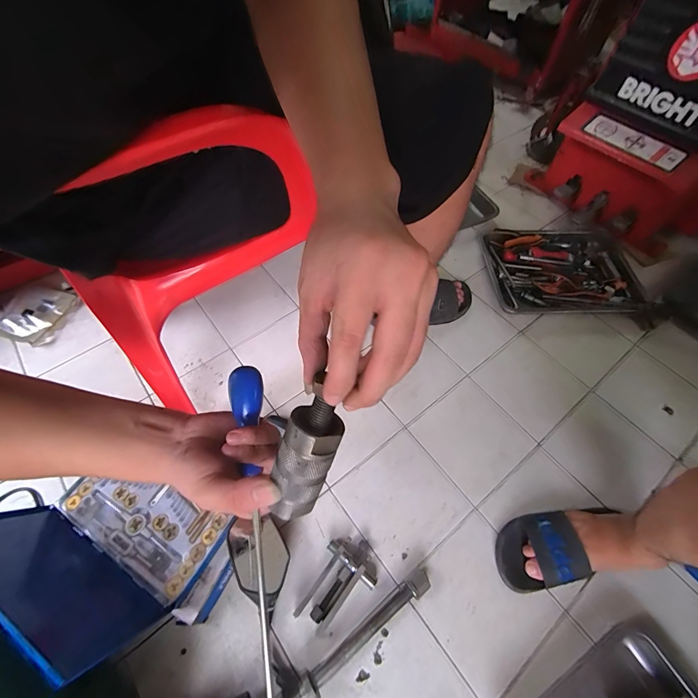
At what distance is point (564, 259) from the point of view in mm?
950

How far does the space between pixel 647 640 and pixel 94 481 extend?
954 mm

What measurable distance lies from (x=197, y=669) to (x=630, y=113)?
4.906ft

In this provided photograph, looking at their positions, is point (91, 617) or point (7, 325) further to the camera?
point (7, 325)

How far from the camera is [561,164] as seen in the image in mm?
1106

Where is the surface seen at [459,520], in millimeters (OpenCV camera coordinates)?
(209, 324, 648)

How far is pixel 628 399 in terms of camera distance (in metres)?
0.79

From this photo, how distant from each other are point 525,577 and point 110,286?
0.79 m

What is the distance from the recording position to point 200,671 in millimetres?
535

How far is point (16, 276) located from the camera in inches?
35.89

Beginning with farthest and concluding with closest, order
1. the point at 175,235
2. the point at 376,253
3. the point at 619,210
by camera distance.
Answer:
the point at 619,210 → the point at 175,235 → the point at 376,253

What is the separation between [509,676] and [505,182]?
134.4 cm

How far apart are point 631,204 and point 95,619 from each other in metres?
1.54

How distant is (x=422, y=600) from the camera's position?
581mm

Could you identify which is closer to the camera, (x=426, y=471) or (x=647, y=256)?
(x=426, y=471)

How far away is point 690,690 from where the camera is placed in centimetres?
49.4

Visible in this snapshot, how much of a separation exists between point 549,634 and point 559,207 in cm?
115.2

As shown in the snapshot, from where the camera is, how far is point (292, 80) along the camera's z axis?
9.68 inches

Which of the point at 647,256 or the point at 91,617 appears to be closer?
the point at 91,617

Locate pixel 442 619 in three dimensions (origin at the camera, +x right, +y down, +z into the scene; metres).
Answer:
(0.155, 0.448, 0.568)

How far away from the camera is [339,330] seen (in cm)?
17.8

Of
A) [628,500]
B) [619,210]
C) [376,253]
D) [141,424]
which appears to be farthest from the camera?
[619,210]

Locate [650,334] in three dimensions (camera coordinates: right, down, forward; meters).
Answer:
(0.770, -0.038, 0.877)
